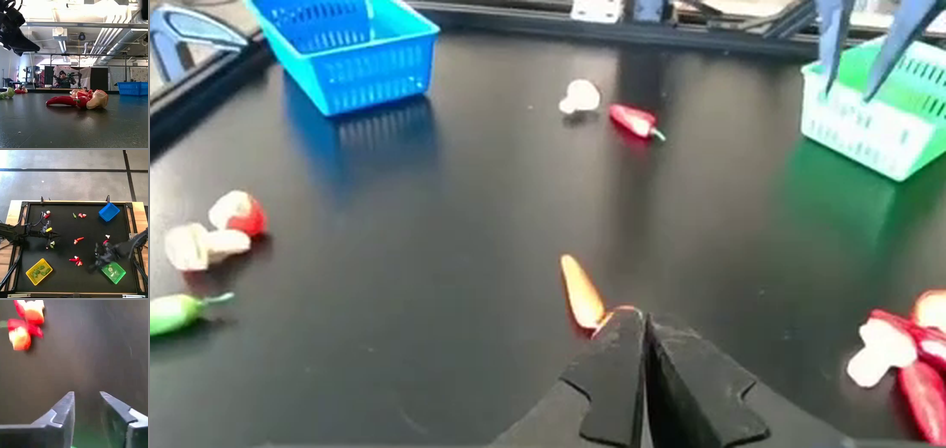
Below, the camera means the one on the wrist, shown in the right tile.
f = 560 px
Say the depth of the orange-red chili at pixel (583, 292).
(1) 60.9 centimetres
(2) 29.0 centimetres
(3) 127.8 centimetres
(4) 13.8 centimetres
2

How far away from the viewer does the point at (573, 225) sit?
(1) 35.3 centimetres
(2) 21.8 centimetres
1

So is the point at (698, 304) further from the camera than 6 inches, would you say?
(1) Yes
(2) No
1

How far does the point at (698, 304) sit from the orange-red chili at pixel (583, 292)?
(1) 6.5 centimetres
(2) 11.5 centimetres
1

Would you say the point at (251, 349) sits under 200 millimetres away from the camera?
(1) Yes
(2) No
2

